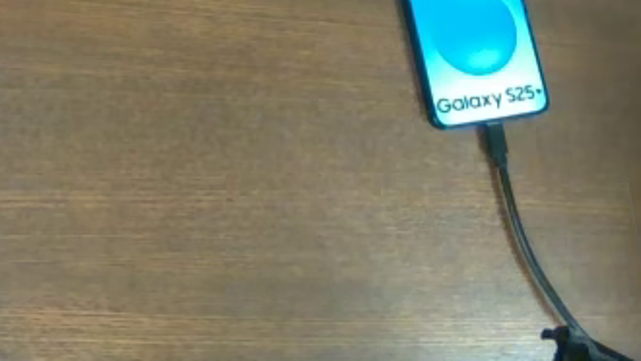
The spot at (x=589, y=96) is how far from the camera? Report lengths in centimeters. Answer: 40.5 cm.
In this picture, how far from the camera is the spot at (x=230, y=164)? Report lengths in centimeters. Answer: 33.4 cm.
How far does the camera sit from the spot at (x=18, y=187)? Report lengths in centimeters. Answer: 30.2 cm.
For the log: distance between the spot at (x=589, y=96) and the spot at (x=8, y=313)? Report lengths in centimeters. Answer: 35.5 cm.
Would you say the spot at (x=70, y=229) or the spot at (x=412, y=282) is farther from the camera? Answer: The spot at (x=412, y=282).
What's the distance from my viewpoint to the spot at (x=55, y=247)? Report lengths in centimeters. Answer: 30.4 cm.
What's the distance to the spot at (x=8, y=313) from the camera position? Report lengths in centimeters. Answer: 29.4 cm.
